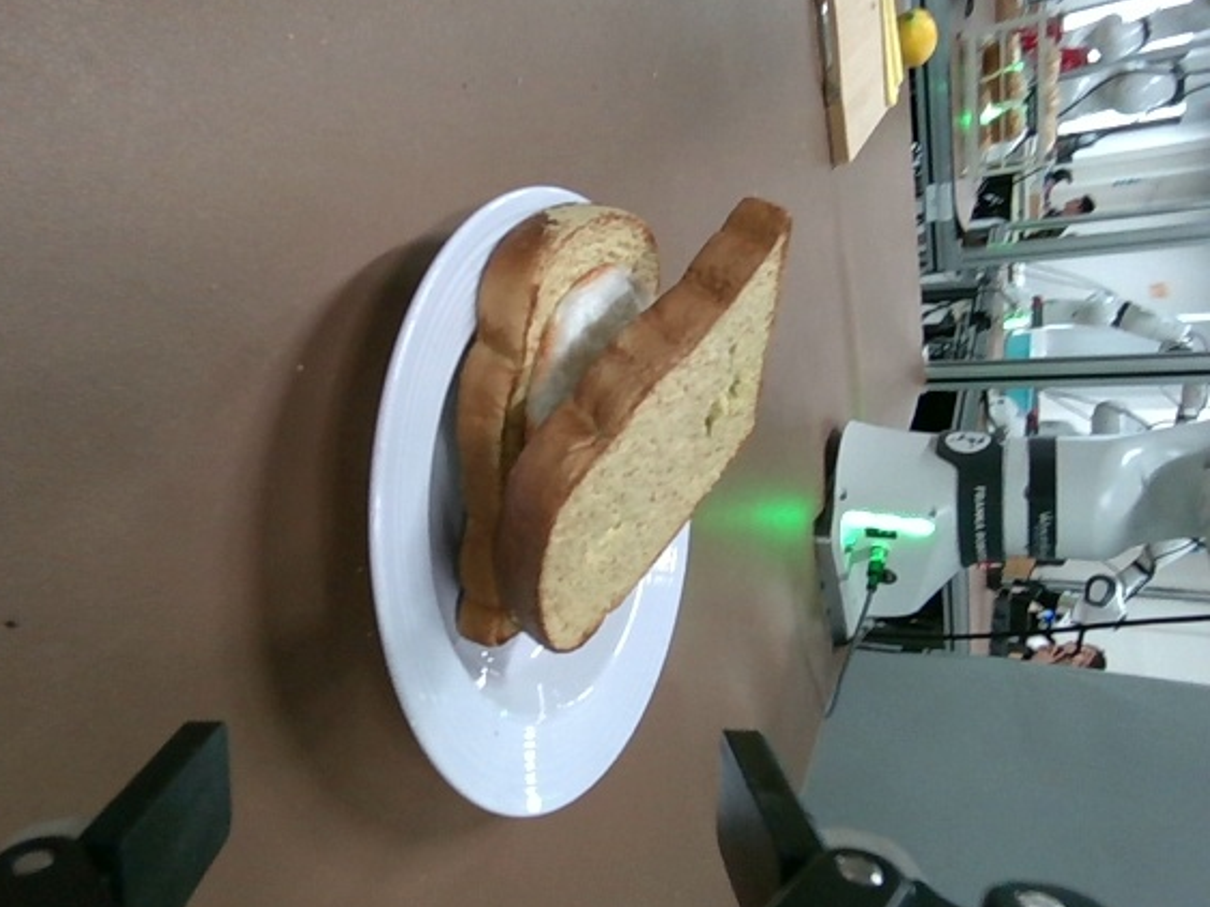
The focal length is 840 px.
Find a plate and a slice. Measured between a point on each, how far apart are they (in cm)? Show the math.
Plate: pixel (519, 721), depth ≈ 28.9 cm
Slice: pixel (615, 471), depth ≈ 24.7 cm
Offset in the image plane ≈ 9.2 cm
Depth offset = 28.9 − 24.7 = 4.2 cm
Total distance = √(offset in the image plane² + depth offset²) = √(9.2² + 4.2²) = 10.1 cm
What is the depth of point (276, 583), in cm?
23.0
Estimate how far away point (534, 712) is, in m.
0.301
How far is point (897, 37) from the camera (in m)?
1.007
